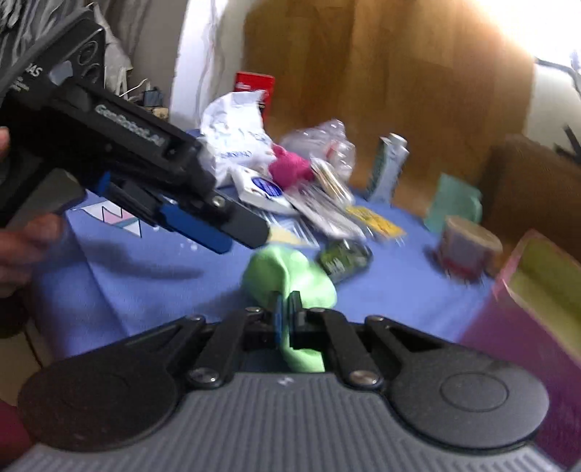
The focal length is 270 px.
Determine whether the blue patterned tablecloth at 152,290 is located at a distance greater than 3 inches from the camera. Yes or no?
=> Yes
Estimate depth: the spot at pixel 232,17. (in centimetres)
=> Looks like 66.9 centimetres.
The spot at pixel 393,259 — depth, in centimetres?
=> I'd estimate 28.6 centimetres.
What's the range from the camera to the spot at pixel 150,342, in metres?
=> Roughly 0.070 metres from the viewpoint.
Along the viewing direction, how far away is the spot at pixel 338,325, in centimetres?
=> 8.4 centimetres from the camera.
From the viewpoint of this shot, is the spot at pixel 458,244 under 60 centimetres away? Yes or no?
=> Yes
